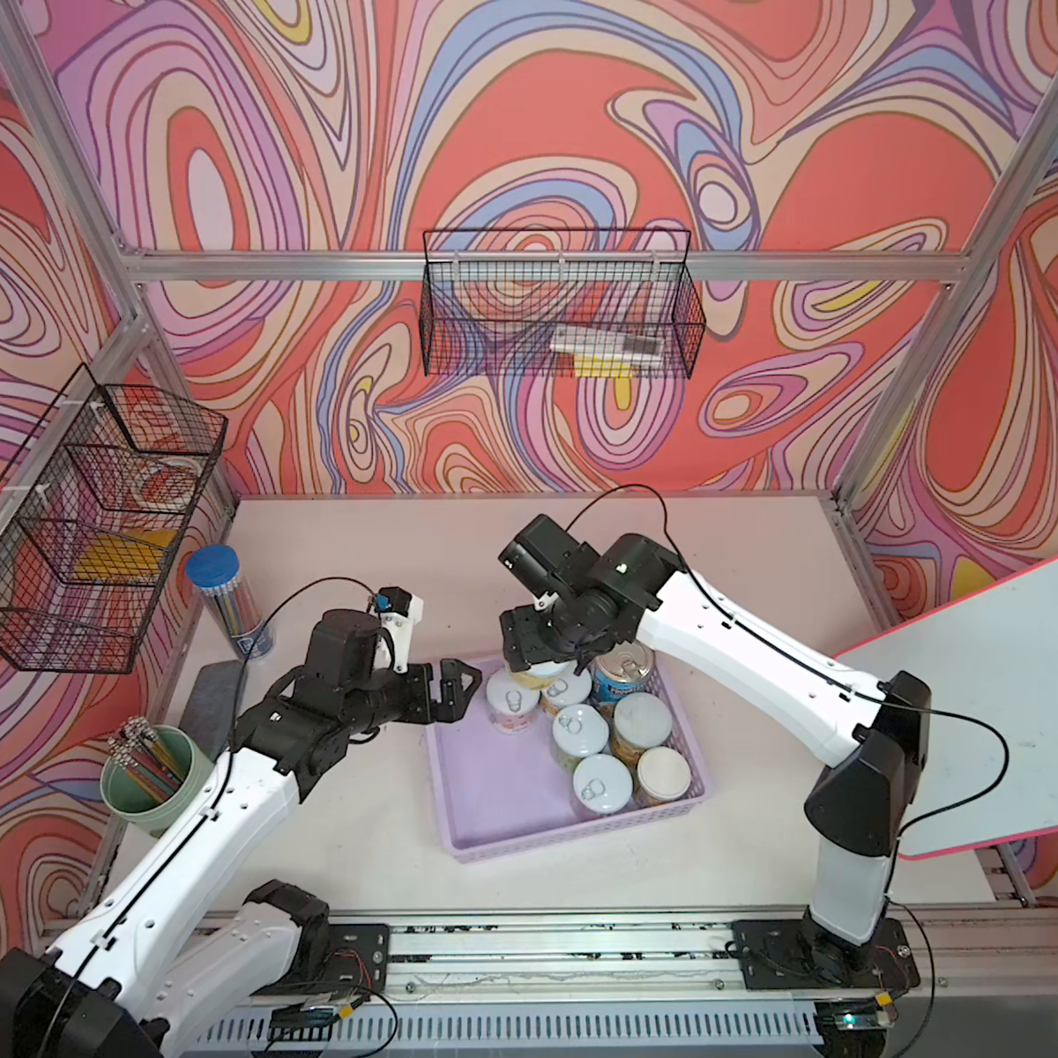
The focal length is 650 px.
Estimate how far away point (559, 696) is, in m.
0.908
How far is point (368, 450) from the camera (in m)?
1.187
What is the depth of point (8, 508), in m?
0.698
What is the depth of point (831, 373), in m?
1.071
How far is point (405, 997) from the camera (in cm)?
73.0
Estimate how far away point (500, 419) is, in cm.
114.5
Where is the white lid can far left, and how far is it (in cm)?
(581, 729), 87.3 cm
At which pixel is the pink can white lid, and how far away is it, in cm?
(601, 783), 82.7 cm
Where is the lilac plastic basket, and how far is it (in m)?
(510, 793), 0.874 m
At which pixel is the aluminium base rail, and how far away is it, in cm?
(633, 990), 74.3 cm
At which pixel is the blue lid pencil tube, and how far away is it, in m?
(216, 569), 0.867 m
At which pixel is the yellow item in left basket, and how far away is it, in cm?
(137, 555), 72.8 cm
